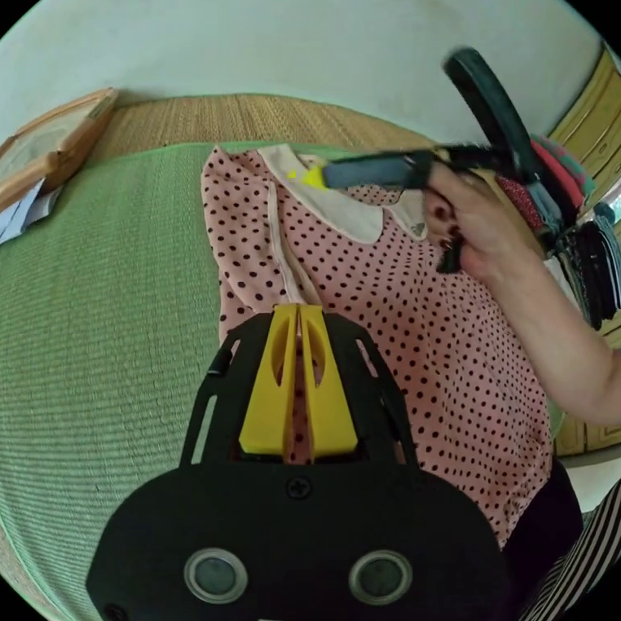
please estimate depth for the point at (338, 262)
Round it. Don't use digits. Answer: thirty-two centimetres
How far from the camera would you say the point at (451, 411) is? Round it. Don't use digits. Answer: twenty-seven centimetres
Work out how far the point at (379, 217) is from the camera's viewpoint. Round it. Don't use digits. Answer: thirty-seven centimetres
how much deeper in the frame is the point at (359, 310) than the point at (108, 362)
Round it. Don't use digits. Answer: eleven centimetres
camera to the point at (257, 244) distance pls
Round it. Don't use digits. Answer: twenty-eight centimetres
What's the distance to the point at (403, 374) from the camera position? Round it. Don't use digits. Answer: twenty-seven centimetres
